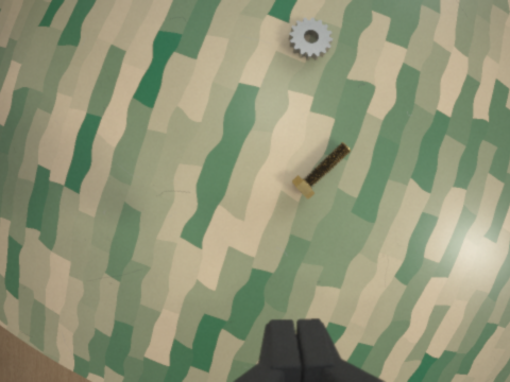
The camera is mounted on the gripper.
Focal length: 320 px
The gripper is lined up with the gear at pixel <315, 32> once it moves 0.8 in to the right and 5.3 in up.
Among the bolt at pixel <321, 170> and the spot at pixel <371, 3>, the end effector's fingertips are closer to the bolt at pixel <321, 170>.
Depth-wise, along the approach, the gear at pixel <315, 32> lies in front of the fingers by 3.5 in.
